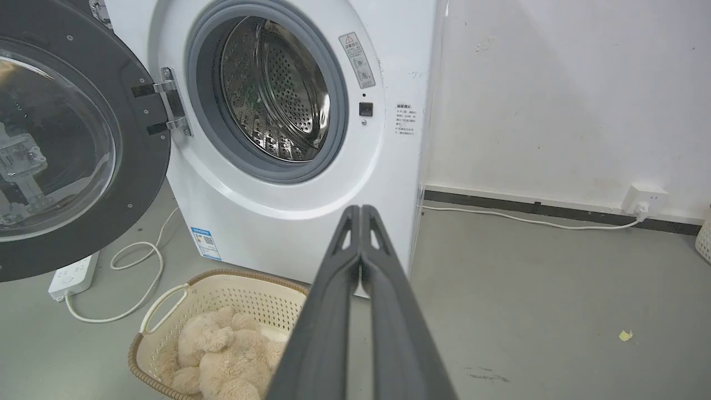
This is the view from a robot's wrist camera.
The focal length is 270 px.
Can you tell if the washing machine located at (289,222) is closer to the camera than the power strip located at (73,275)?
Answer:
yes
